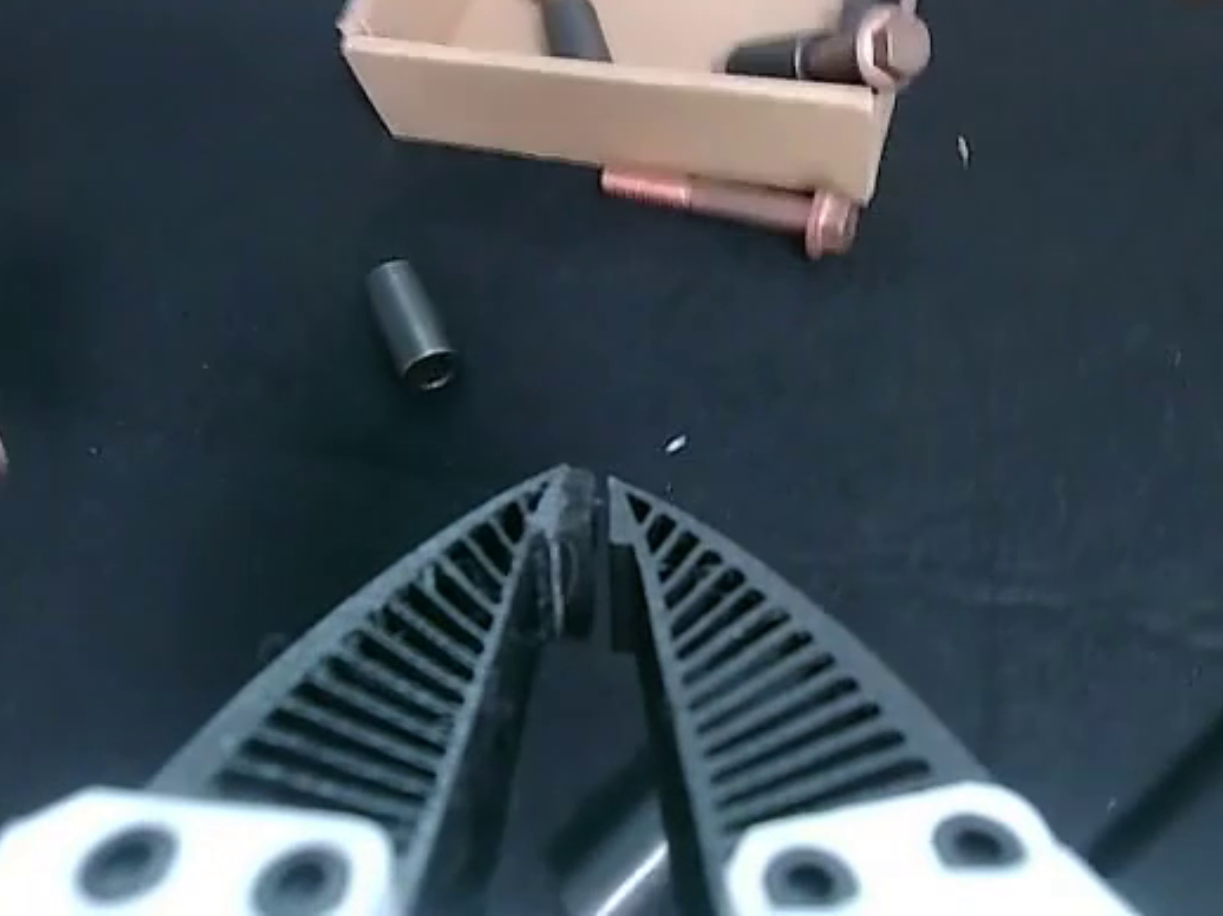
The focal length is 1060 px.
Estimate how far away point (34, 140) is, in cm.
35.3
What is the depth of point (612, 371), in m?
0.279
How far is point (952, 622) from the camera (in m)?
0.235
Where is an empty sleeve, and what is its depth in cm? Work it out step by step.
Position in the image: (416, 322)
Opposite edges: (381, 266), (437, 388)
Size in the image = √((437 - 381)² + (388 - 266)²) = 134 px
Real size ≈ 3.6 cm
Depth = focal length · real size / size in the image = 1060 · 3.6 / 134 = 28.5 cm
